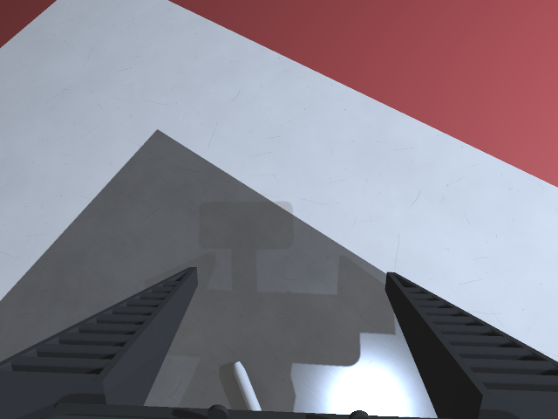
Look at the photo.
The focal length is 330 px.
tool tip to the plug (inches): 5.8
point (x=430, y=283) lateral displacement relative to the gripper (inches): 4.7 to the right
finger alignment to point (x=490, y=319) (inches): 6.4 to the right and 3.1 down
point (x=30, y=225) L/R of the jaws: left
approach-axis distance from the fingertips to point (x=430, y=283) (inches): 4.3
wrist frame vert delta from the gripper axis to point (x=430, y=283) (inches): 2.3 down
